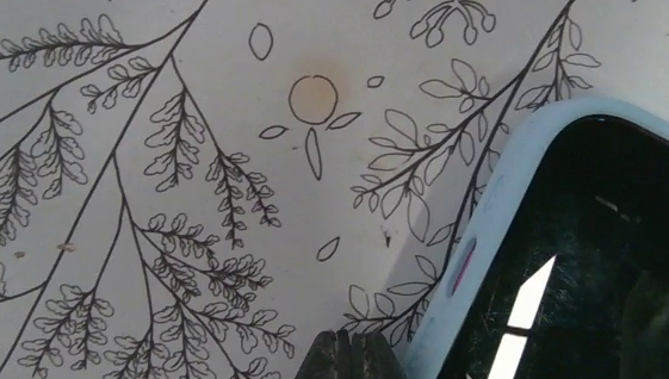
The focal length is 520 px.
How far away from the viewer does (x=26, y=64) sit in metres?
0.089

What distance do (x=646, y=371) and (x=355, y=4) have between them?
84 mm

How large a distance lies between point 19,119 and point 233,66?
0.038 meters

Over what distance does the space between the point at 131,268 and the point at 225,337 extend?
21 mm

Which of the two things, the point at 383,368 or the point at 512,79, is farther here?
the point at 512,79

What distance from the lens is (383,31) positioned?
0.093 meters

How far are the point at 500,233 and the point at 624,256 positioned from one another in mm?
23

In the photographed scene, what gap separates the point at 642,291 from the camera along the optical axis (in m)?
0.091

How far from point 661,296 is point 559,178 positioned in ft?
0.094

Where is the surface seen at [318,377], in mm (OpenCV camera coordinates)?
(-2, 26, 73)

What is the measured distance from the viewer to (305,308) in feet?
0.321

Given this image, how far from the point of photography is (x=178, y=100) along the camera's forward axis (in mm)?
92

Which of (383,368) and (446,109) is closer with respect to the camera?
(383,368)

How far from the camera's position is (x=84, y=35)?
0.293 feet

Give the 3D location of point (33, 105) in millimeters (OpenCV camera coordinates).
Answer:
(-53, -15, 90)

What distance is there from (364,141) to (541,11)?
4.1 centimetres

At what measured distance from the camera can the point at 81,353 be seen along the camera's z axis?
95 mm

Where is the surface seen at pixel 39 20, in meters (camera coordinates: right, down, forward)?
(-0.051, -0.029, 0.088)

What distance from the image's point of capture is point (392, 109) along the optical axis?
0.311 ft

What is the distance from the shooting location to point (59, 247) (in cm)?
9.3
